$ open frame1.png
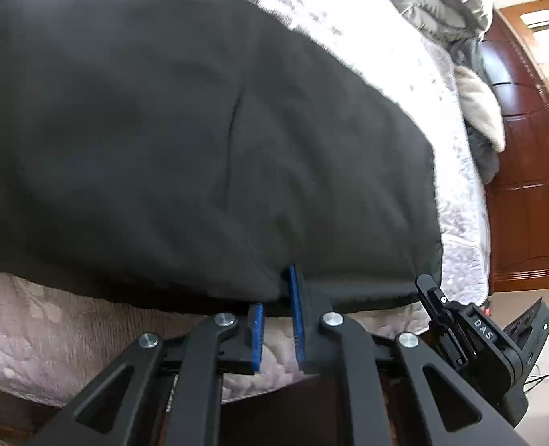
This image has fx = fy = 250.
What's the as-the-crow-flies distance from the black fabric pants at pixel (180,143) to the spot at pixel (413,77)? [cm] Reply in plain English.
Straight-line distance, the black fabric pants at pixel (180,143) to the spot at pixel (413,77): 48.3 centimetres.
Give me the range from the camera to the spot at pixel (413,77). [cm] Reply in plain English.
Looking through the camera, the spot at pixel (413,77) is about 36.7 centimetres away.
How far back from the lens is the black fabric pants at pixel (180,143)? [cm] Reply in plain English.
The black fabric pants at pixel (180,143) sit 10.7 centimetres from the camera.
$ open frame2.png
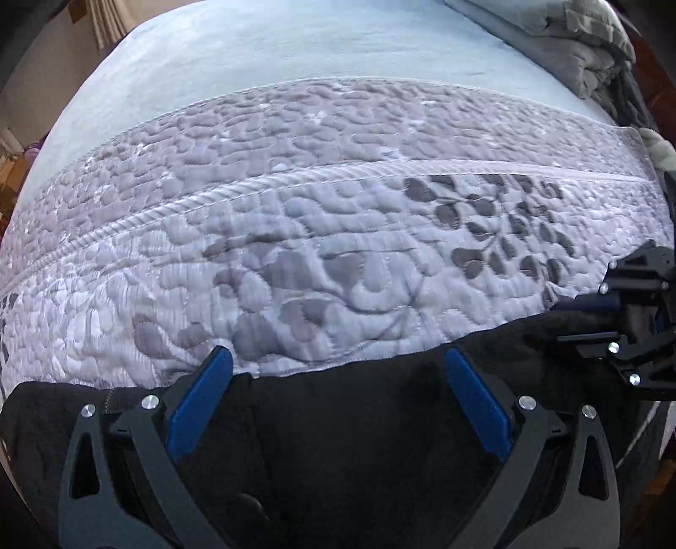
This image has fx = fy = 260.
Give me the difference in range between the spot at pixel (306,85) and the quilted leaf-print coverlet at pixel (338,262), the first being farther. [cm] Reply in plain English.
Depth-wise, the spot at pixel (306,85) exceeds the quilted leaf-print coverlet at pixel (338,262) by 6.7 centimetres.
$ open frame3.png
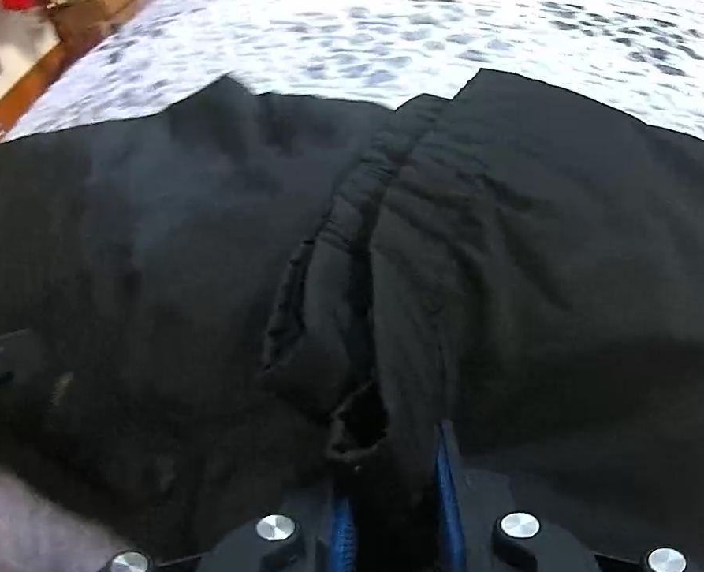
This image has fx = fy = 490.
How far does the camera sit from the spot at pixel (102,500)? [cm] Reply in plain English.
The estimated depth of the spot at pixel (102,500) from the camera is 17.4 centimetres.
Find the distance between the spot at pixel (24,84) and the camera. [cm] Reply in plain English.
The estimated depth of the spot at pixel (24,84) from the camera is 172.7 centimetres.
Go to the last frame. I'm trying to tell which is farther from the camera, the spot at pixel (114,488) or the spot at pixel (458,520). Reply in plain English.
Of the spot at pixel (114,488) and the spot at pixel (458,520), the one sitting further away is the spot at pixel (114,488).
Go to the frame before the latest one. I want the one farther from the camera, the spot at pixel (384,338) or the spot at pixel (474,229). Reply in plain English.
Comparing the spot at pixel (384,338) with the spot at pixel (474,229), the object at greater depth is the spot at pixel (474,229).
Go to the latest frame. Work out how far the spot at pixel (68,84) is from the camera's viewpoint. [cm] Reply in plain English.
The spot at pixel (68,84) sits 52.0 centimetres from the camera.
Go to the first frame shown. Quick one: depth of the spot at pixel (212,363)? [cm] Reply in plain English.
The spot at pixel (212,363) appears at a camera distance of 5.6 centimetres.
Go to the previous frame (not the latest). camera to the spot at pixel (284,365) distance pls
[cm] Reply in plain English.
The photo places the spot at pixel (284,365) at a depth of 12.0 centimetres.
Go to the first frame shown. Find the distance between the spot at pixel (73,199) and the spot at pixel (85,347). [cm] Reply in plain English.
In the real scene, the spot at pixel (73,199) and the spot at pixel (85,347) are separated by 6.7 centimetres, point to point.
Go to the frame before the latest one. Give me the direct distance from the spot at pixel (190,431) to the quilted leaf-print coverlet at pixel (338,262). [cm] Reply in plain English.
The real-world distance between the spot at pixel (190,431) and the quilted leaf-print coverlet at pixel (338,262) is approximately 11.0 centimetres.
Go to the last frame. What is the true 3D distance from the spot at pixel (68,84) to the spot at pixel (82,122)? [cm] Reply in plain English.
The 3D distance between the spot at pixel (68,84) and the spot at pixel (82,122) comes to 17.2 centimetres.
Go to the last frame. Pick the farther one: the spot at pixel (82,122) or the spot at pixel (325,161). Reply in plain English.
Depth comparison of the spot at pixel (82,122) and the spot at pixel (325,161): the farther is the spot at pixel (82,122).
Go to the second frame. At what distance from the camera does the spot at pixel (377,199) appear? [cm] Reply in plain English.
The spot at pixel (377,199) appears at a camera distance of 16.0 centimetres.
